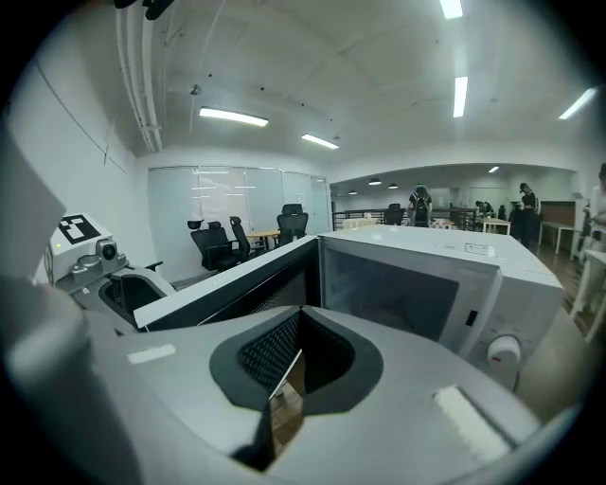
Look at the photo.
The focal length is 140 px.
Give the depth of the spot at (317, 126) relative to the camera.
368.5cm
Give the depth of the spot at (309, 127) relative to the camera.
366.4cm
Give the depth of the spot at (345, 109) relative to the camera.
297.4cm
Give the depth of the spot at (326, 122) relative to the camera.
356.7cm
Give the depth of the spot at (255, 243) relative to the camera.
281.5cm
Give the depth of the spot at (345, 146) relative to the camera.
456.2cm
